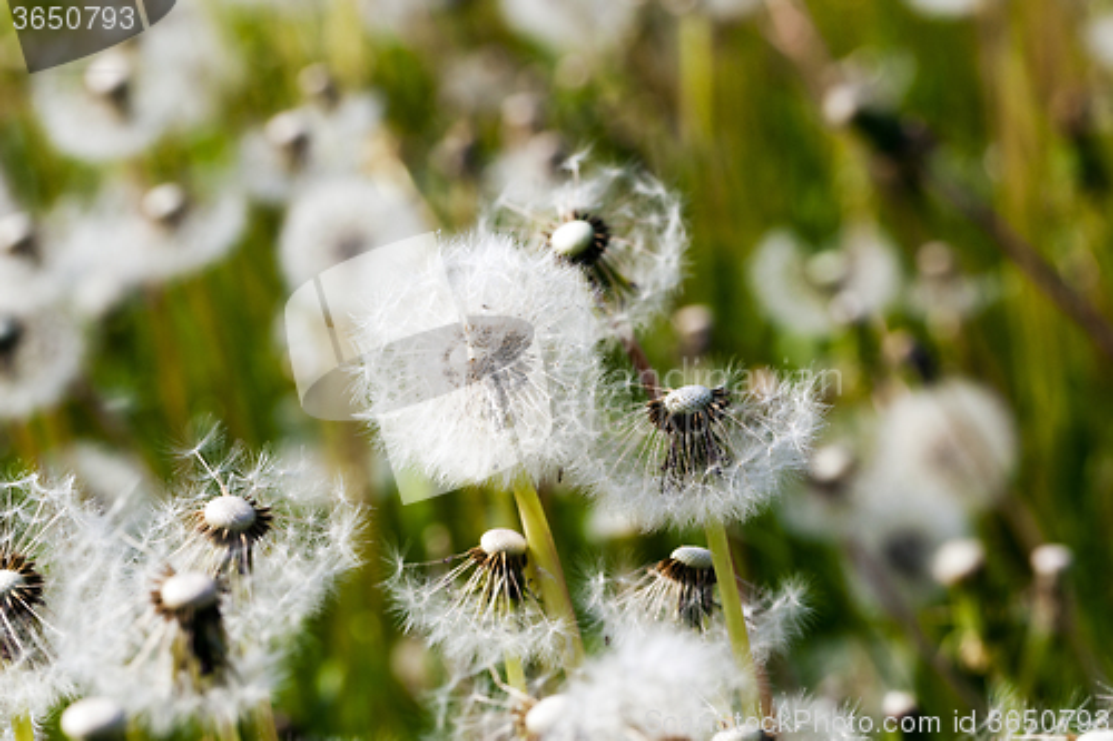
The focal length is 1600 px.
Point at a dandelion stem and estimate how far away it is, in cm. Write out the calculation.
Position in the image: (731, 599)
Opposite edges: (713, 524), (749, 702)
Span in pixels = sqrt((749 - 713)^2 + (702 - 524)^2) = 182 px
True span: about 3.0 cm
Distance = focal length * true span / span in pixels = 1600 * 3.0 / 182 = 26.4 cm
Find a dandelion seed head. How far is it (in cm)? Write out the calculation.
Position in the image: (700, 448)
Opposite edges: (570, 477), (820, 421)
Span in pixels = sqrt((820 - 570)^2 + (477 - 421)^2) = 256 px
True span: about 4.3 cm
Distance = focal length * true span / span in pixels = 1600 * 4.3 / 256 = 26.9 cm
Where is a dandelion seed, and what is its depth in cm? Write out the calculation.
Position in the image: (481, 366)
Opposite edges: (392, 461), (568, 268)
Span in pixels = sqrt((568 - 392)^2 + (461 - 268)^2) = 261 px
True span: about 4.6 cm
Distance = focal length * true span / span in pixels = 1600 * 4.6 / 261 = 28.2 cm
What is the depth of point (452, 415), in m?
0.28
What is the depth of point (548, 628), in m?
0.27
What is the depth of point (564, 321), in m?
0.28
